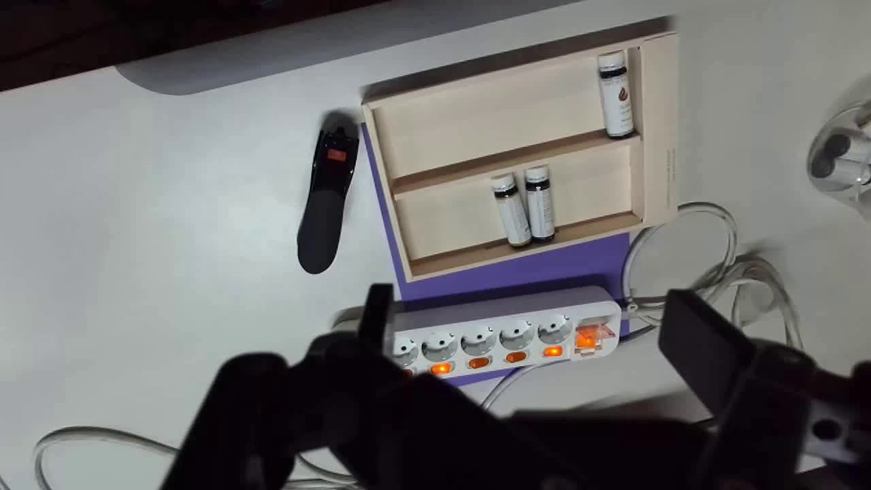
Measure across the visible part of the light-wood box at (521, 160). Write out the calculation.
Actual span ≈ 28.0 cm
Opposite edges: (385, 192), (675, 125)
Apparent span = √((675 - 385)² + (192 - 125)²) = 298 px
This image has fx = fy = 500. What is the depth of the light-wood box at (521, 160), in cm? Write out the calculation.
Distance = focal length · actual span / apparent span = 500 · 28.0 / 298 = 47.0 cm
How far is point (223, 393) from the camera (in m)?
0.098
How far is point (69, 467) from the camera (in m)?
0.562
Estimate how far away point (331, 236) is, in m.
0.437
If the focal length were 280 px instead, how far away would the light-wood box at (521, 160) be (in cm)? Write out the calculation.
Distance = focal length · actual span / apparent span = 280 · 28.0 / 298 = 26.3 cm
